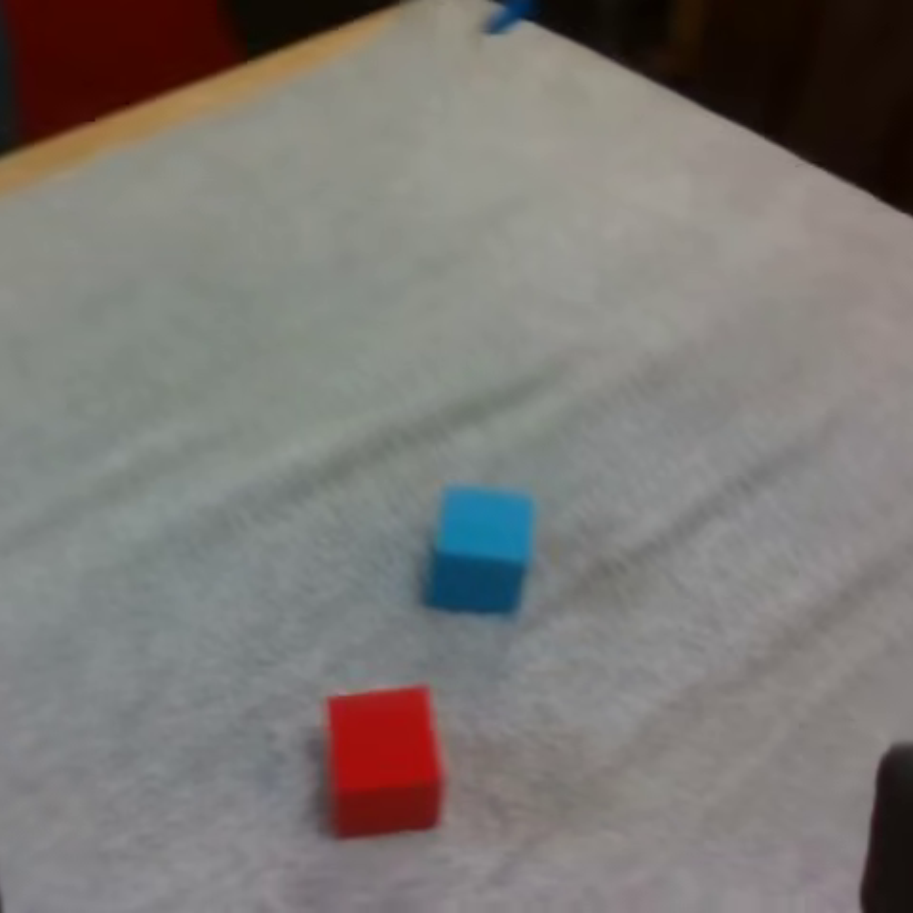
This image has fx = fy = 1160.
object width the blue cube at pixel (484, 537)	3.7 centimeters
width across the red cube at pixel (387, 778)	3.8 centimeters
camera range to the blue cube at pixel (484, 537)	46.1 centimeters
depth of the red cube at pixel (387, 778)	39.1 centimeters
